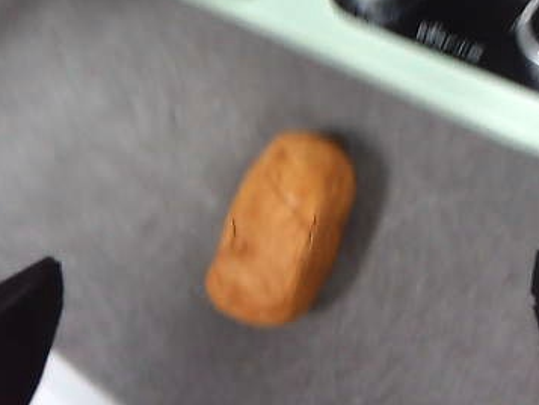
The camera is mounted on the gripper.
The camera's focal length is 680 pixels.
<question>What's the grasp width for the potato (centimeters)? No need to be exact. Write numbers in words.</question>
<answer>Five centimetres.</answer>
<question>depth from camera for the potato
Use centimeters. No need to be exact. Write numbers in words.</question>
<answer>Thirty centimetres.</answer>
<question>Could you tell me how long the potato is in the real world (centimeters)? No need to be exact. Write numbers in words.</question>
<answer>Nine centimetres.</answer>
